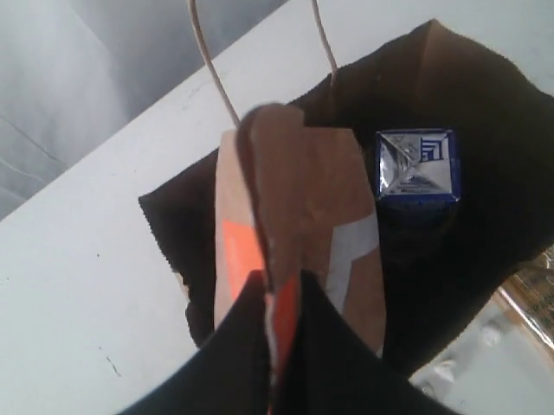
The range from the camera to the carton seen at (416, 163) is 23.5 centimetres.
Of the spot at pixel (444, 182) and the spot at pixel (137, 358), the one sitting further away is the spot at pixel (137, 358).
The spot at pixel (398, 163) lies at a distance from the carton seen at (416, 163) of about 1.0 centimetres.
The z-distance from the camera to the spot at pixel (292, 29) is 65.5 centimetres.
